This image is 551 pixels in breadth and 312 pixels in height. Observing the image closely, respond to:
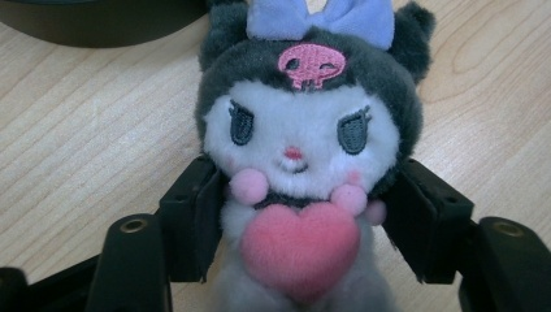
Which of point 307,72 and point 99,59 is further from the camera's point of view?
point 99,59

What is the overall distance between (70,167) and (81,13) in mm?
61

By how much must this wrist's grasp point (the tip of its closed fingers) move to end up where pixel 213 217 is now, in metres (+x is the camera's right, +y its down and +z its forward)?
(-0.027, 0.010, -0.035)

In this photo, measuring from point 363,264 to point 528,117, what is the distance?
12.3cm

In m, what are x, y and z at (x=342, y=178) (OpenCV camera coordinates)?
(0.016, 0.005, 0.069)

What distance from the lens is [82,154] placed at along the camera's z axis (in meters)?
0.120

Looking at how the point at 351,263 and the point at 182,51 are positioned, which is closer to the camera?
the point at 351,263

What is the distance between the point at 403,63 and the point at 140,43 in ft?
0.358

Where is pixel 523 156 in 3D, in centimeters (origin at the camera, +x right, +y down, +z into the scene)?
(11.4, 0.0, 12.9)

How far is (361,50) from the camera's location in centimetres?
7.0

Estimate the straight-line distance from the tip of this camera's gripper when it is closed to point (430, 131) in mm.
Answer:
66

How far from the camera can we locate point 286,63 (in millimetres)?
69

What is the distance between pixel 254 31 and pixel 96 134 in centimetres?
8.8

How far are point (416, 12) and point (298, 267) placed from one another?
0.078m

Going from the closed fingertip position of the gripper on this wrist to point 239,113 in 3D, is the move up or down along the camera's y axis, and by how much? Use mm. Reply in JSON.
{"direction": "up", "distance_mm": 18}

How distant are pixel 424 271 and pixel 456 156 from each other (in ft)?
0.258

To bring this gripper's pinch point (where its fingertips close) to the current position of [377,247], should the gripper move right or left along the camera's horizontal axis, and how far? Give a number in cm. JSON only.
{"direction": "right", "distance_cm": 3.5}

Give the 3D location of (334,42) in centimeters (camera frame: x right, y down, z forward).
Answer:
(1.5, -2.9, 7.1)

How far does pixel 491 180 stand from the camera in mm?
127

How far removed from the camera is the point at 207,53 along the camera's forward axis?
8.5 centimetres

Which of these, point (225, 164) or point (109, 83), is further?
point (109, 83)

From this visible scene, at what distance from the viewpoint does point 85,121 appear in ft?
0.397

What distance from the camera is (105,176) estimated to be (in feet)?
0.392

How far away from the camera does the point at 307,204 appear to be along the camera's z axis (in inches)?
2.80

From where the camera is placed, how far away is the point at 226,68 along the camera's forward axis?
0.072 meters
